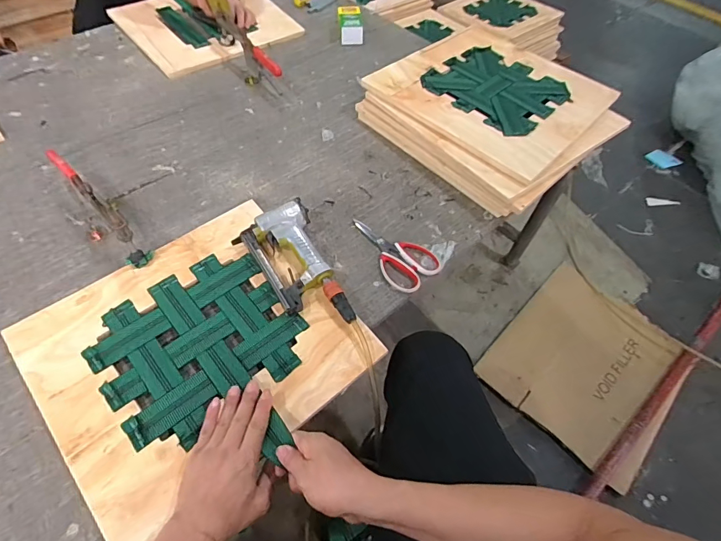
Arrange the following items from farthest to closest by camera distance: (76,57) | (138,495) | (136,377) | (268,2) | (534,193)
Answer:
(268,2), (76,57), (534,193), (136,377), (138,495)

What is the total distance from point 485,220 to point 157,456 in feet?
2.218

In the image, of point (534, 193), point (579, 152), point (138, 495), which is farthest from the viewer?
point (579, 152)

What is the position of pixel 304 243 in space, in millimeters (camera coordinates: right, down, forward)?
(-95, -46, 696)

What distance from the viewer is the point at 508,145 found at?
0.801m

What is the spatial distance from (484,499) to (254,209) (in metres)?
0.600

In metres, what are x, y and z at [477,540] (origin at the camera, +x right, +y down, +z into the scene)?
(0.116, 0.268, 0.402)

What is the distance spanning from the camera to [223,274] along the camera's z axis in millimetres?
694

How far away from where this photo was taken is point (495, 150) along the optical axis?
784 mm

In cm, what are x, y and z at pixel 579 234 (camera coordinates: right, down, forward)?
(79.4, -13.1, 147.0)

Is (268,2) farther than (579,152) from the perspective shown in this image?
Yes

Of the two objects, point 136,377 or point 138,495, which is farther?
point 136,377

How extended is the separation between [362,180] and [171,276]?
0.415 meters

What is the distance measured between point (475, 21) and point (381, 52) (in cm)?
97.0

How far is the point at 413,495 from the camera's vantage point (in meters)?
0.432

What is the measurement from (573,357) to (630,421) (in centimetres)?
20.4

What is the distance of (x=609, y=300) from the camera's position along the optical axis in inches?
51.29

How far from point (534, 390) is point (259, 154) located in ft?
3.075

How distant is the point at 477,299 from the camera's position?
4.323ft

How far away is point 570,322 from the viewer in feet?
4.156

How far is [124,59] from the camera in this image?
3.534 ft

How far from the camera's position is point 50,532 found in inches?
19.33

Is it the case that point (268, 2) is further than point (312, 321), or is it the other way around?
point (268, 2)
